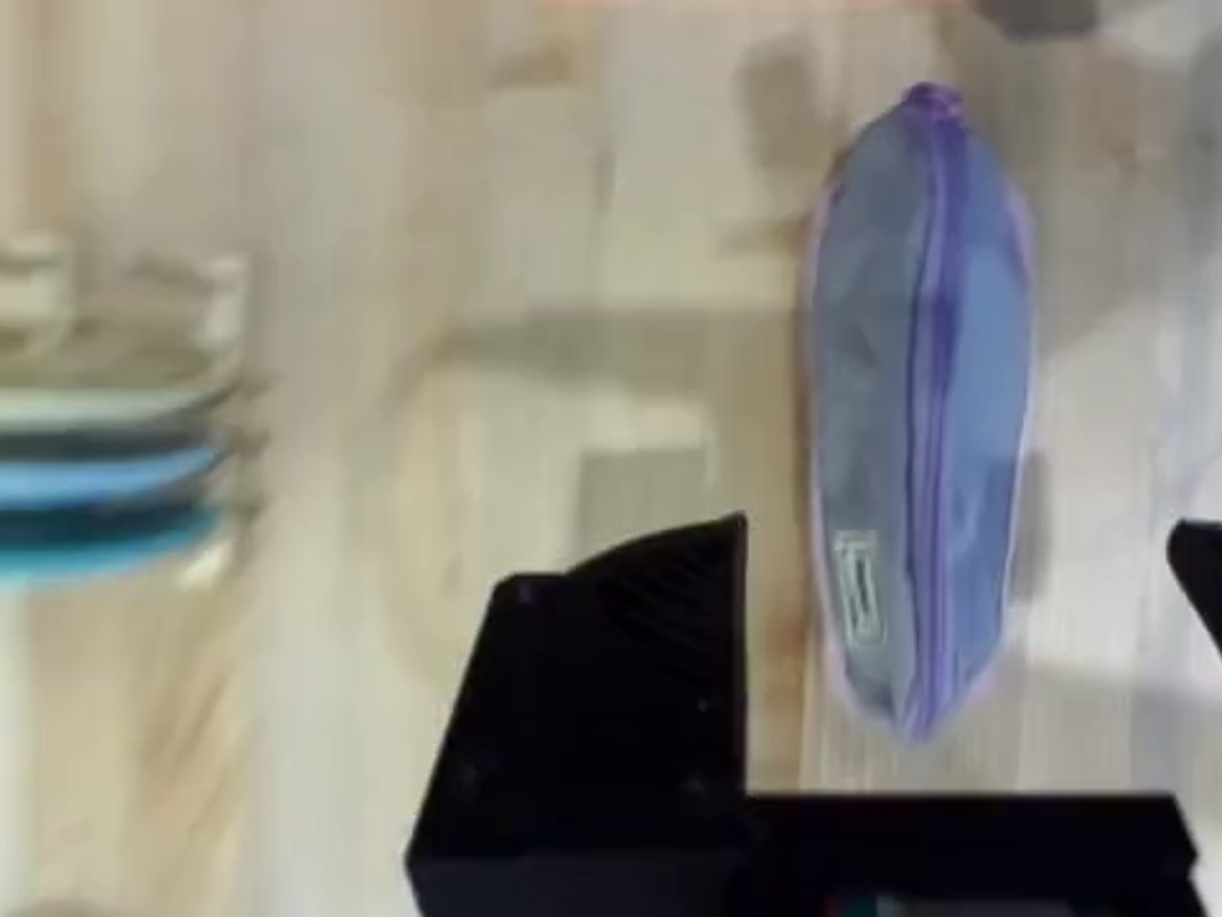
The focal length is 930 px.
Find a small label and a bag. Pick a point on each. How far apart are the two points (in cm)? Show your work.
Small label: at (851, 543), depth ≈ 31.3 cm
Bag: at (920, 258), depth ≈ 28.3 cm
Difference across the image ≈ 9.1 cm
Depth difference = 31.3 - 28.3 = 3.0 cm
Distance = √(difference across the image² + depth difference²) = √(9.1² + 3.0²) = 9.6 cm
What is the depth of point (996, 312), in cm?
30.3
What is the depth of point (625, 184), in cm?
36.9
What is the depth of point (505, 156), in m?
0.367
